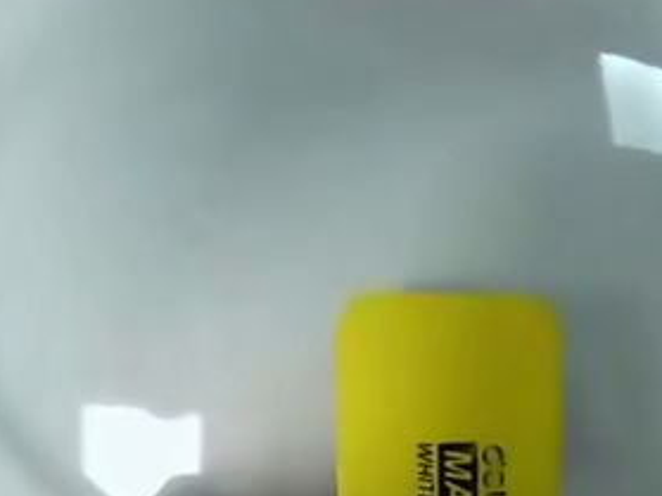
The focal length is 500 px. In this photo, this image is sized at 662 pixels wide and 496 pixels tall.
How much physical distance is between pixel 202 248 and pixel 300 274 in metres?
0.03

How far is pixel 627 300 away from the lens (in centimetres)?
12.6

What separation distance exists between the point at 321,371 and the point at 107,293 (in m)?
0.07

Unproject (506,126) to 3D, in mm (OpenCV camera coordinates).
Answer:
(51, -38, 141)

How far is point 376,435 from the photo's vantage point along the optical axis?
9.7 cm

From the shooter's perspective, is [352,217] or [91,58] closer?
[352,217]

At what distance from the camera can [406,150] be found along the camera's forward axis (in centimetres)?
14.0

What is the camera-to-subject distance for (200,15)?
6.26 inches

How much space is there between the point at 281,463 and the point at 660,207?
137 millimetres

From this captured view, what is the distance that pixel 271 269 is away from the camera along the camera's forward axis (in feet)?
0.44

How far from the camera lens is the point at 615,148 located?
0.14 meters

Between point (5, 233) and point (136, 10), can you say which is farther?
point (136, 10)

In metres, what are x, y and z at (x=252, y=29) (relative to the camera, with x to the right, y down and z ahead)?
(-0.028, -0.073, 0.155)

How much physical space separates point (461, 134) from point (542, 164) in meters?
0.03

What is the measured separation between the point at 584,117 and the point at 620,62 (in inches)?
1.29

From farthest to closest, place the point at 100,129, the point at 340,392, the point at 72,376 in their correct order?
1. the point at 100,129
2. the point at 72,376
3. the point at 340,392

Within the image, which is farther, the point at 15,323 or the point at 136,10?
the point at 136,10

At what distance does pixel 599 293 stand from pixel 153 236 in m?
0.13

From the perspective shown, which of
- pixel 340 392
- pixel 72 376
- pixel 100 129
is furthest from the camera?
pixel 100 129

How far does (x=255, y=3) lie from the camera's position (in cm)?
15.9

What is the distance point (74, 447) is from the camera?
0.406ft

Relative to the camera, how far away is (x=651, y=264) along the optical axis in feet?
0.42

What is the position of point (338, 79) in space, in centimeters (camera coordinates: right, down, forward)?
(0.1, -5.2, 14.8)
